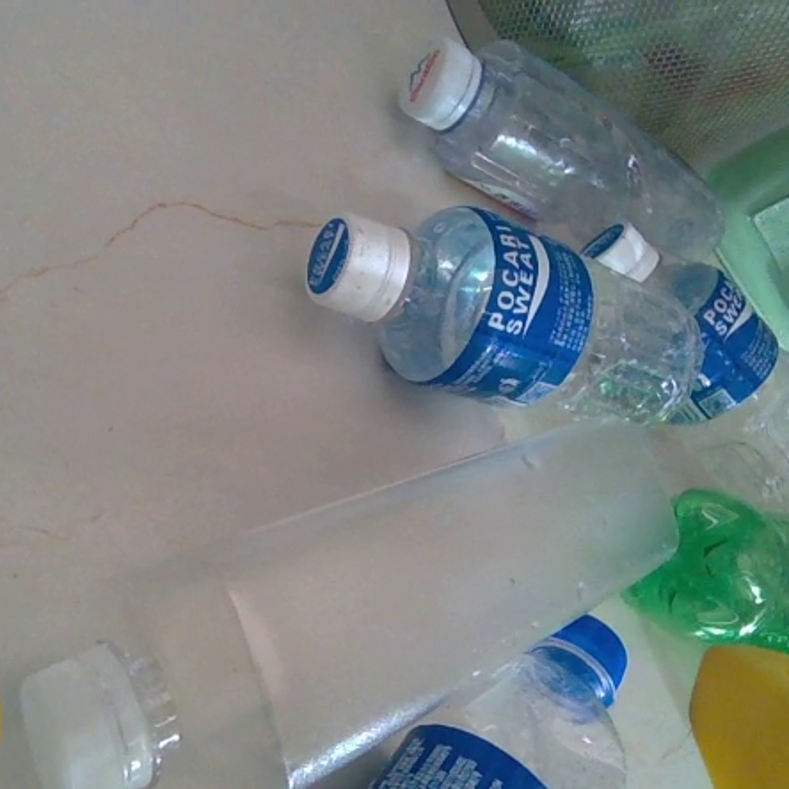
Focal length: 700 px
If the blue-labelled bottle at pixel (x=519, y=768) is the target, which direction of camera turn would correct the aim, left or right? Answer: right
Reading the image line by line, starting at the top like a page of text, which of the Pocari Sweat bottle at pixel (x=484, y=310) or the blue-labelled bottle at pixel (x=519, y=768) comes earlier? Answer: the Pocari Sweat bottle
